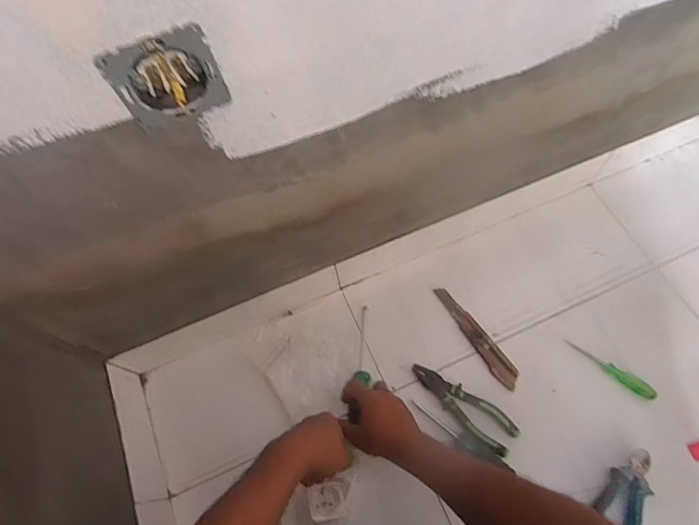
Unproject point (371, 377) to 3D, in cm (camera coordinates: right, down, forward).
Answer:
(3.5, 18.0, 69.6)

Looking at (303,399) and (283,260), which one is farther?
(303,399)

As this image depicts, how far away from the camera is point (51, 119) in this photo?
30.2cm

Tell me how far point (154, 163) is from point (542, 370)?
624 millimetres

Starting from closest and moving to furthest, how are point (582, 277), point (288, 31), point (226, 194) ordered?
point (288, 31), point (226, 194), point (582, 277)

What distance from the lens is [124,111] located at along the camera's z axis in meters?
0.32

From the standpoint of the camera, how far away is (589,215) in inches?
31.57

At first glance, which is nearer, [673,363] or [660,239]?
[673,363]

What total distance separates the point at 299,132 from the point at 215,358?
0.45 meters

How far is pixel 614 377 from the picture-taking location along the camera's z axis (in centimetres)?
69.0

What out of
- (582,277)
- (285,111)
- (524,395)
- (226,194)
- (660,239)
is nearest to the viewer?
(285,111)

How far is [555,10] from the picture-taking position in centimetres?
41.4

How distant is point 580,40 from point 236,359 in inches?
24.61

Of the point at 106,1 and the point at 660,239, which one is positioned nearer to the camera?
the point at 106,1

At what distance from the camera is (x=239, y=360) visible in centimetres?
71.8

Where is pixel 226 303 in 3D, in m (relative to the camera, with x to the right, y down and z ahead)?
(-0.171, 0.057, 0.620)

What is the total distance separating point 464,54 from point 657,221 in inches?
25.96

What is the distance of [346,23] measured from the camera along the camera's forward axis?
333 mm

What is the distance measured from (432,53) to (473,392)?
1.655 feet

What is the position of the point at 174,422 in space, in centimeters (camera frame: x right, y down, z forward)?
(-27.2, 24.8, 69.2)

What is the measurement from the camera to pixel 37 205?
0.36m

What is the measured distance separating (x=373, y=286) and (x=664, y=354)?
47.2 centimetres

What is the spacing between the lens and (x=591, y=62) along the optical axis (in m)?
0.50
